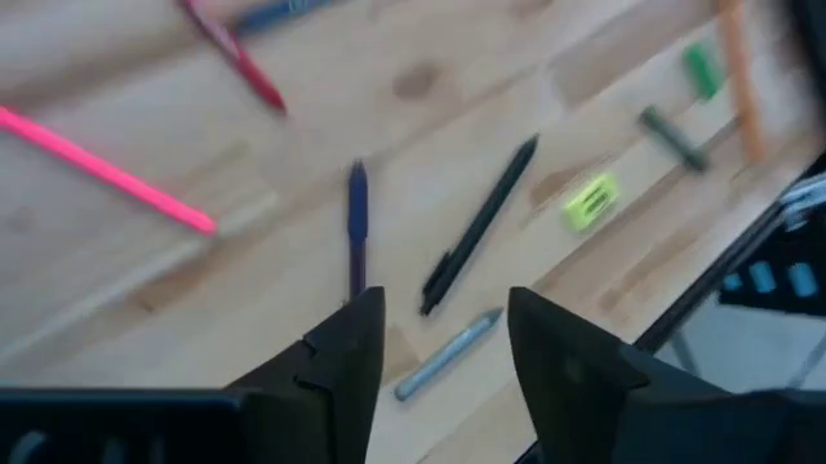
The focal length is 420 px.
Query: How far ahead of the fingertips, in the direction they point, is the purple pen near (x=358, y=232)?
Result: The purple pen near (x=358, y=232) is 13.6 cm ahead.
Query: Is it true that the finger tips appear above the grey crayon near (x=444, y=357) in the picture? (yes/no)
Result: Yes.
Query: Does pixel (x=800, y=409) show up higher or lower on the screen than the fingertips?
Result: In the photo, pixel (x=800, y=409) appears lower than the fingertips.
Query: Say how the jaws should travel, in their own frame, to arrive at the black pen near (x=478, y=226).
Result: The hand-frame displacement from the fingertips to the black pen near (x=478, y=226) is 3.0 cm to the right, 3.2 cm down and 16.3 cm forward.
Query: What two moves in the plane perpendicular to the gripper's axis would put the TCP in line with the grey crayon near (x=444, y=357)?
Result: Go 0.8 cm to the right and 10.8 cm down.
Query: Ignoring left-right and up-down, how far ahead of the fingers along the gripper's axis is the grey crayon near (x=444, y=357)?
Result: The grey crayon near (x=444, y=357) is 12.6 cm ahead.
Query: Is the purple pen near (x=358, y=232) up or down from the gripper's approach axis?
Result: For pointing at the purple pen near (x=358, y=232), the required vertical shift in the end effector's frame is down.
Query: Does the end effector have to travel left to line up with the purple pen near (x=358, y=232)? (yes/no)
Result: yes
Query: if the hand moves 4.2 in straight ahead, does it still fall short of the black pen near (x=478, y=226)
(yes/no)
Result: yes
